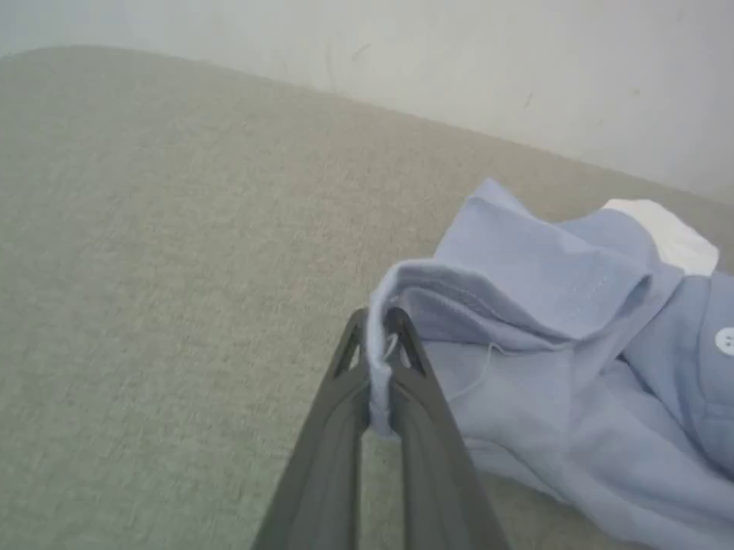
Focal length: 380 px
Of the two, the pale wall at x=594, y=76 and pixel x=152, y=339, the farther is the pale wall at x=594, y=76.
The distance separating the pale wall at x=594, y=76 and pixel x=527, y=170 is roughly 25.2cm.
When pixel x=129, y=449 and pixel x=213, y=157 are compared by distance to the camera, the closer is pixel x=129, y=449.
The direct distance between pixel x=152, y=339 and pixel x=129, y=449 works out to 4.3cm.
How much farther pixel x=673, y=86 is than pixel x=1, y=197 from the camera: 22.6cm.
The distance from the camera to pixel x=527, y=170 is 31.4cm.
Seen from the camera, pixel x=728, y=263 lies at a depth of 27.4cm.
distance from pixel x=213, y=157 to pixel x=673, y=86 is roughly 54.1cm
